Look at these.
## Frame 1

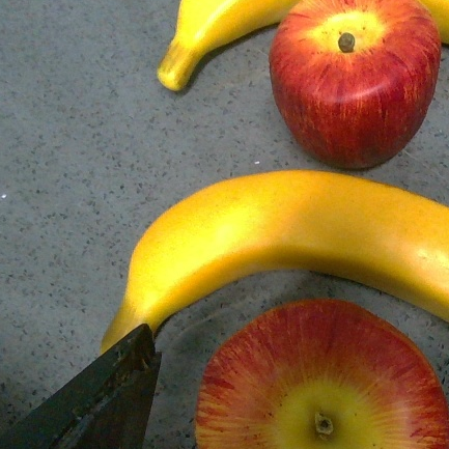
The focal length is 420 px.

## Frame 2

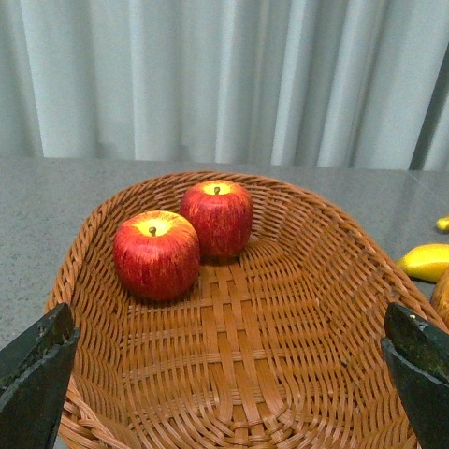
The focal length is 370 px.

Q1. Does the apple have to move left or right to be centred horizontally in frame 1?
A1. left

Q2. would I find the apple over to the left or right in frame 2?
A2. left

